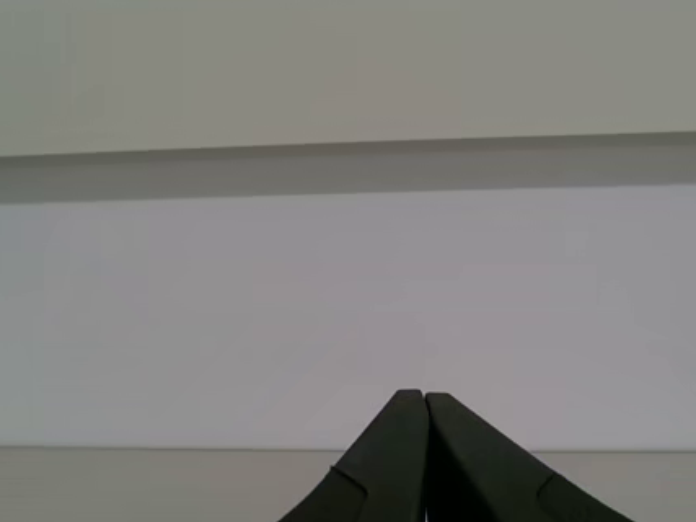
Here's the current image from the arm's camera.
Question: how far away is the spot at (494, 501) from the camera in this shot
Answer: Its depth is about 6.4 cm.

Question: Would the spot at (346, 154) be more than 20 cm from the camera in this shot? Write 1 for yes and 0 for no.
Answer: 1

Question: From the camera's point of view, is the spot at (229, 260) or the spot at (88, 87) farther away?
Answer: The spot at (229, 260) is deeper.

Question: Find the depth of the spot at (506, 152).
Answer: Roughly 47.1 cm.

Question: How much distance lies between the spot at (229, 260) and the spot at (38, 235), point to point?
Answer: 16.0 cm or so.

